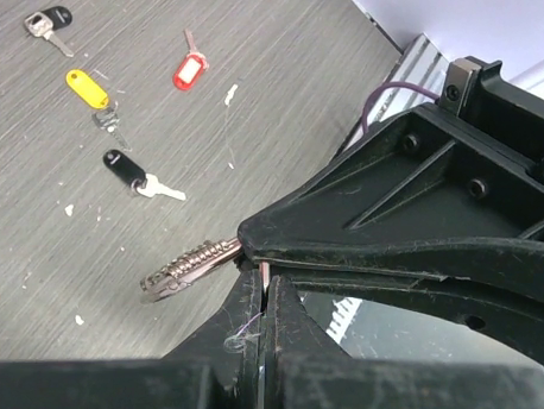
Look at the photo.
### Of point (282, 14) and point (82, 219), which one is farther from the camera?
point (282, 14)

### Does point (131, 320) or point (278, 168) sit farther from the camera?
point (278, 168)

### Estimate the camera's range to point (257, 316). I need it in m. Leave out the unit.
0.10

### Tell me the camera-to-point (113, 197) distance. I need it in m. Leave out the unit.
0.47

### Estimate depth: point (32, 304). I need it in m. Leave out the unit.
0.42

